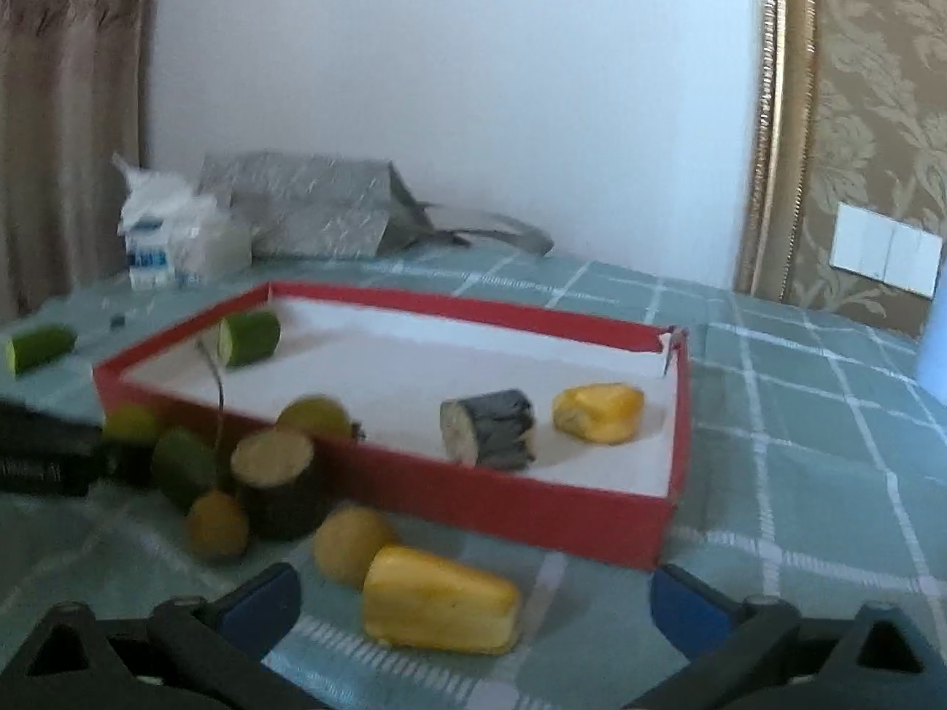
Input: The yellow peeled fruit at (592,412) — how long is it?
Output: around 0.047 m
